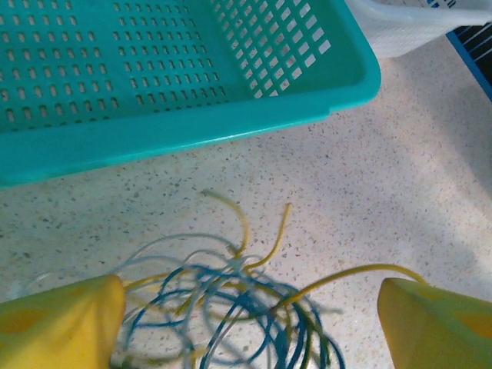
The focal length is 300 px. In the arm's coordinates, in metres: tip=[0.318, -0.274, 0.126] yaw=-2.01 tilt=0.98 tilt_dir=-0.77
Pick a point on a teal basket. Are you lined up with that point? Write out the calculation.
Teal basket: at (110, 82)
Going straight down, the gripper lands at: (173, 307)
Gap right in the image ≈ -0.065 m
Gap up in the image ≈ 0.153 m
Image right, in the arm's axes = (cos(yaw), sin(yaw)) = (cos(-2.01), sin(-2.01)) = (-0.425, -0.905)
Image up, in the arm's axes = (-sin(yaw), cos(yaw)) = (0.905, -0.425)
Move = gap right × image right + gap up × image up = -0.065 × (-0.425, -0.905) + 0.153 × (0.905, -0.425) = (0.166, -0.006) m
Target = tip + move = (0.318, -0.274) + (0.166, -0.006) = (0.484, -0.280) m
Length of the move = √(0.166² + (-0.006)²) = 0.166 m
Lined up (within 0.02 m)? 0.166 ≥ 0.02, so no
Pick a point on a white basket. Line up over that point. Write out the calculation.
White basket: at (397, 26)
Going straight down, the gripper lands at: (173, 307)
Gap right in the image ≈ 0.142 m
Gap up in the image ≈ 0.216 m
Image right, in the arm's axes = (cos(yaw), sin(yaw)) = (cos(-2.01), sin(-2.01)) = (-0.425, -0.905)
Image up, in the arm's axes = (-sin(yaw), cos(yaw)) = (0.905, -0.425)
Move = gap right × image right + gap up × image up = 0.142 × (-0.425, -0.905) + 0.216 × (0.905, -0.425) = (0.135, -0.220) m
Target = tip + move = (0.318, -0.274) + (0.135, -0.220) = (0.453, -0.494) m
Length of the move = √(0.135² + (-0.220)²) = 0.258 m
Lined up already (within 0.02 m)? 0.258 ≥ 0.02, so no
